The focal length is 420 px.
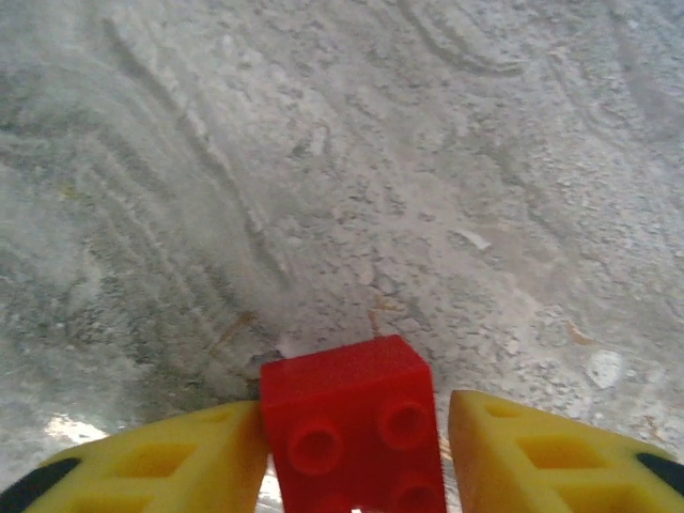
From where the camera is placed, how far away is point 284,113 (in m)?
0.08

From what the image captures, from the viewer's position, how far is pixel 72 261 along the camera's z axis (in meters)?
0.08

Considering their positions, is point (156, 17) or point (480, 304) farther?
point (480, 304)

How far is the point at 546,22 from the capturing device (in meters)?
0.09

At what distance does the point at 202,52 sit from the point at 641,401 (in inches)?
5.46

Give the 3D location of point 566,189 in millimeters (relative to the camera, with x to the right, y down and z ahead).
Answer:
(53, -16, 100)

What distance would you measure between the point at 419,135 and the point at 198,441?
73 millimetres

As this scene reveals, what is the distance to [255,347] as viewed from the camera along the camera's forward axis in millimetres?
90

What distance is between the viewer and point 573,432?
0.225 feet

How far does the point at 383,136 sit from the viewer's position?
89 millimetres

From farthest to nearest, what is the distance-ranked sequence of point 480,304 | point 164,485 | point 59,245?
1. point 480,304
2. point 59,245
3. point 164,485

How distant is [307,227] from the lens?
0.289ft

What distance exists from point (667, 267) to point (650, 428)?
0.05m

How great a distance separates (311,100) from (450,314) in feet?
0.18

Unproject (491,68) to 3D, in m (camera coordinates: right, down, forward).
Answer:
(0.032, -0.041, 0.092)

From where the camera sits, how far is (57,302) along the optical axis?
8.0 cm

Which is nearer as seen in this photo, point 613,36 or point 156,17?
point 156,17

